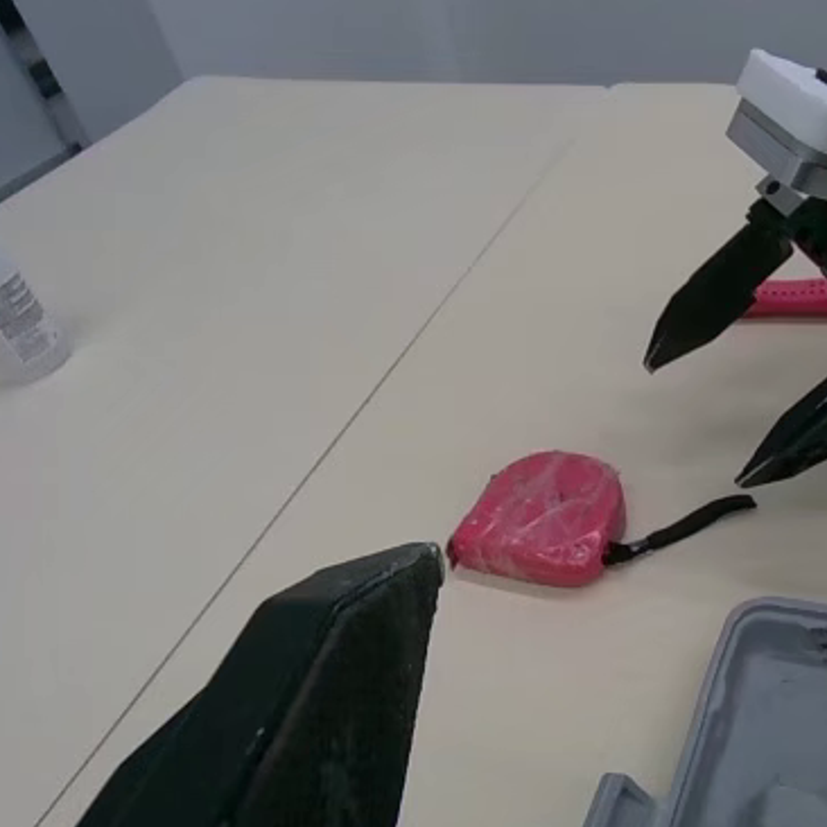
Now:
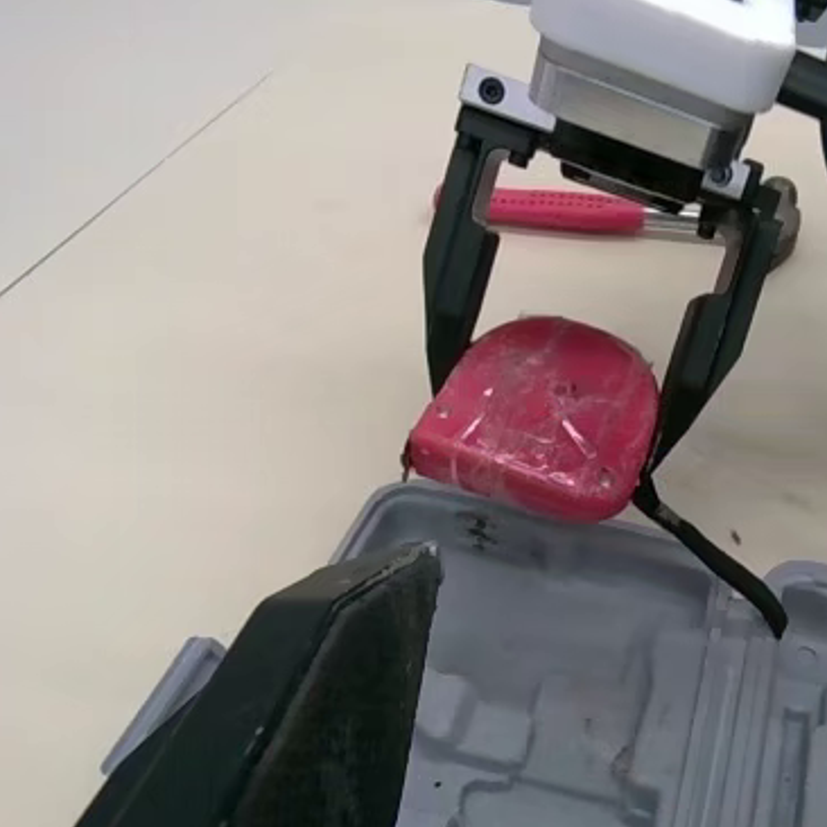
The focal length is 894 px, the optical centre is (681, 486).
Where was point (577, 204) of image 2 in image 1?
out of view
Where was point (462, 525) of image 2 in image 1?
[813, 640]
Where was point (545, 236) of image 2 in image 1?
[818, 324]
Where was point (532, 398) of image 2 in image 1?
moved
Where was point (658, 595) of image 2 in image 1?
out of view
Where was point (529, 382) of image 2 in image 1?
moved
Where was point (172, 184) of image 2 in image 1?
[471, 302]
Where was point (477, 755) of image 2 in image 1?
out of view
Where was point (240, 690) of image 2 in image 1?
on the gripper
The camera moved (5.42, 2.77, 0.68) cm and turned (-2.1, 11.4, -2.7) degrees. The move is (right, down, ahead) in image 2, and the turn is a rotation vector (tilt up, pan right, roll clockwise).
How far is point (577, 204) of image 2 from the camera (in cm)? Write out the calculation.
Same point in image 1: out of view, so can't triangulate
Estimated depth ≈ 43.4 cm
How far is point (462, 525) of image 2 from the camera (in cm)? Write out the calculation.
Same point in image 1: (813, 640)
Lens distortion: small
With the camera's turn undone = (813, 640) rotated by (2.1, -11.4, 2.7) degrees = (627, 607)
Shift in x = 627 − 462 = 165 px
Pixels from centre = 627 − 681 = -54 px
Depth = (focal length × move right − pixels from centre × move ahead) / shift = (894 × 5.42 − (-54) × 0.68) / 165 = (4845.48 − (-36.72)) / 165 = 4882.2 / 165 = 29.6 cm
